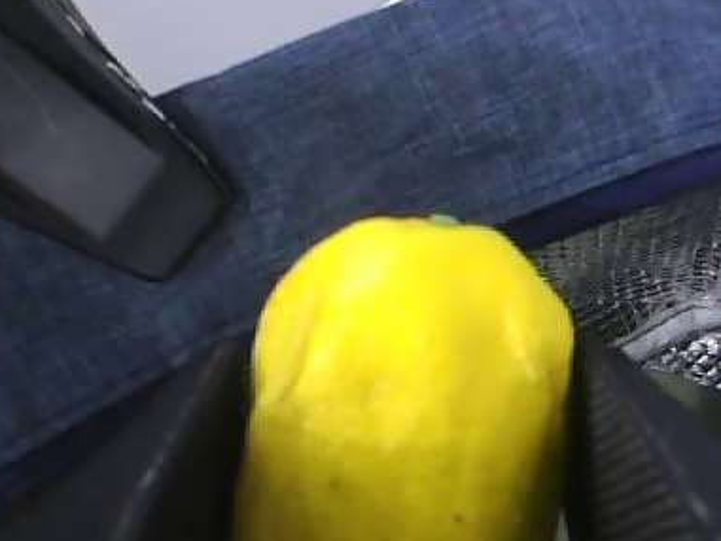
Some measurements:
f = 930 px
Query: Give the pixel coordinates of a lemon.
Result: (x=405, y=477)
